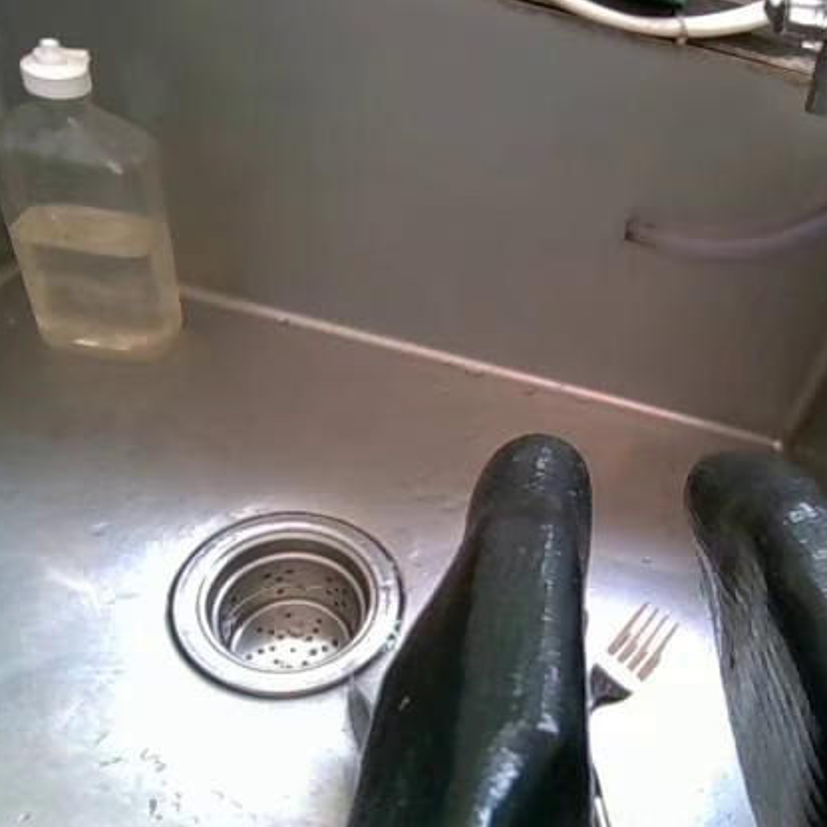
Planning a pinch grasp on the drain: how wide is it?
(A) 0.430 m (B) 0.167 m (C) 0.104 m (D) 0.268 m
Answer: C
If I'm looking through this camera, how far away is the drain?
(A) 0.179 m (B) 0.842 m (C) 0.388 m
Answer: C
